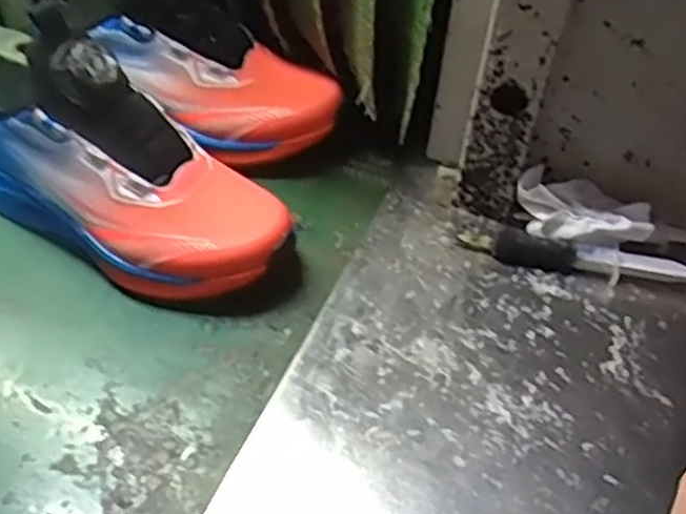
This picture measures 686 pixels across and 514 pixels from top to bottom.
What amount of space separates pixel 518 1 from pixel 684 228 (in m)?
0.22

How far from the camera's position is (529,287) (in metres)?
0.48

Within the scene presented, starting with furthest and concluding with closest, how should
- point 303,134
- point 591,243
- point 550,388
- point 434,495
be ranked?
point 303,134
point 591,243
point 550,388
point 434,495

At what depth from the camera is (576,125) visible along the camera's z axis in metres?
0.50

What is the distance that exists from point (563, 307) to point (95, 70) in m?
0.32

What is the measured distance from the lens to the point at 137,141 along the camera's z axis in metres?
0.47

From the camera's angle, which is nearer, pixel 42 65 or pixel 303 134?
pixel 42 65

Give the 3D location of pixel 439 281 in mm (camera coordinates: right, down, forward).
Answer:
(61, 15, 479)

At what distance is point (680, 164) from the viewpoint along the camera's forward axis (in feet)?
1.63

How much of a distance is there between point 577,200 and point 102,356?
0.32 metres

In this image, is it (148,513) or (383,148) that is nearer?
(148,513)

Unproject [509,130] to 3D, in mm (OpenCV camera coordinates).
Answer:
(106, -80, 472)

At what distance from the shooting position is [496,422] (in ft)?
1.34

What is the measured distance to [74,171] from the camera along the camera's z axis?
1.538ft

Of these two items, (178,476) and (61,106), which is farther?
(61,106)

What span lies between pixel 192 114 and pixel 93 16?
99 millimetres

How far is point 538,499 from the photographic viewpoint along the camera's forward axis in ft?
1.25

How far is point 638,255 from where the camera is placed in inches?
19.07

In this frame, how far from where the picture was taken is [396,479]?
1.252ft

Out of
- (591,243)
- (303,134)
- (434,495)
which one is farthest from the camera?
(303,134)

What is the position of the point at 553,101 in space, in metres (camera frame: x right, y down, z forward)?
(0.140, -0.103, 0.494)

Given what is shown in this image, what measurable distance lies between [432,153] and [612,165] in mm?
128

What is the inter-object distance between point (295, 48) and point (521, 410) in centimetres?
33.1
